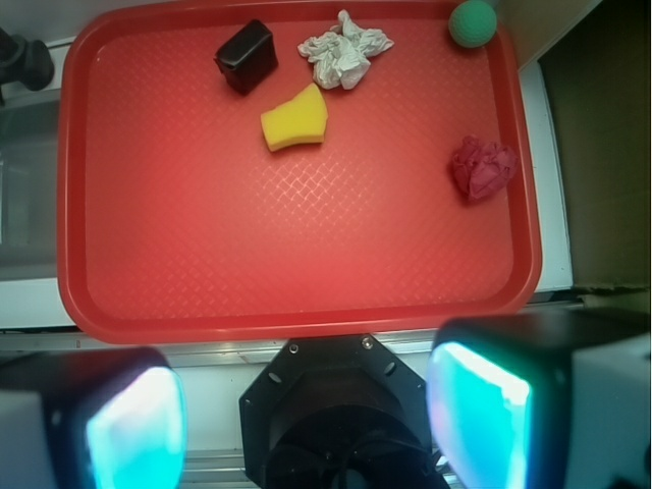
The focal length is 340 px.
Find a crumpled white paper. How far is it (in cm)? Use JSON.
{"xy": [341, 50], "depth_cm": 26.2}
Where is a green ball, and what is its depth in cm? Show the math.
Position in the image: (473, 23)
Opposite edges: (448, 24), (497, 24)
Span in pixels = 497 - 448 = 49 px
Actual span: about 4.3 cm
Distance from the camera = focal length * actual span / span in pixels = 340 * 4.3 / 49 = 29.8 cm
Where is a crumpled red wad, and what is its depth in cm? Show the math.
Position in the image: (483, 168)
Opposite edges: (464, 137), (499, 190)
Span in pixels = sqrt((499 - 464)^2 + (190 - 137)^2) = 64 px
Actual span: about 5.2 cm
Distance from the camera = focal length * actual span / span in pixels = 340 * 5.2 / 64 = 27.6 cm
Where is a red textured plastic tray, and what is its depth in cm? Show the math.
Position in the image: (153, 255)
Opposite edges: (59, 176), (530, 157)
Span in pixels = sqrt((530 - 59)^2 + (176 - 157)^2) = 471 px
Actual span: about 40.6 cm
Distance from the camera = focal length * actual span / span in pixels = 340 * 40.6 / 471 = 29.3 cm
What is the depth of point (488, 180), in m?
0.260
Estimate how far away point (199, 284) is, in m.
0.282
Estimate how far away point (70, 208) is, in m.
0.274
